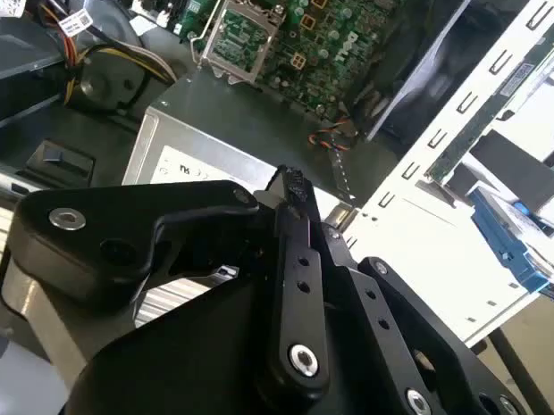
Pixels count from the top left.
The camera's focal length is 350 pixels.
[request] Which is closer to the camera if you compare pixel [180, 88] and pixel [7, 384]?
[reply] pixel [180, 88]
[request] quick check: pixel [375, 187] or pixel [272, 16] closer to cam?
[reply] pixel [375, 187]
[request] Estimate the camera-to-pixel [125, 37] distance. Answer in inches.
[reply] 12.5
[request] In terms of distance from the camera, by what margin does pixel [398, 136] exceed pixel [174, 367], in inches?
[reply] 5.9
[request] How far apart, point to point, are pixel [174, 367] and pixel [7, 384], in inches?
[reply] 19.1
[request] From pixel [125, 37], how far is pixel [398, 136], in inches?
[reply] 10.3
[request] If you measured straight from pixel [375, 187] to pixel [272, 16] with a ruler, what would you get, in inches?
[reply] 7.2
